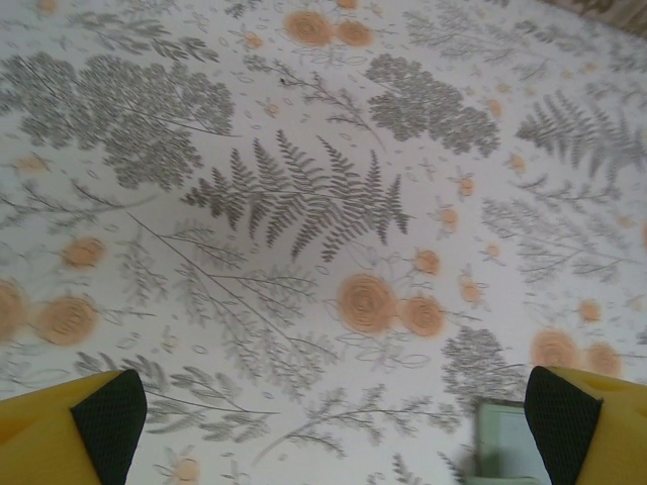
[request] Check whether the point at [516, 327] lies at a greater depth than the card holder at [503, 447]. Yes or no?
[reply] yes
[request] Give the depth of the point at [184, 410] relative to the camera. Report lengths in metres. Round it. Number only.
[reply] 0.21
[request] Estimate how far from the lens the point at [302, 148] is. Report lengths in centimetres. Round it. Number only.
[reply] 29
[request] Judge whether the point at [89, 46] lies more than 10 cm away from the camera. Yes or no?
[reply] yes
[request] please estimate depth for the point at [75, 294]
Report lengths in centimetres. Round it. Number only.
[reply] 22
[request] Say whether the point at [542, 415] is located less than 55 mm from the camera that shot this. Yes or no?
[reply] no
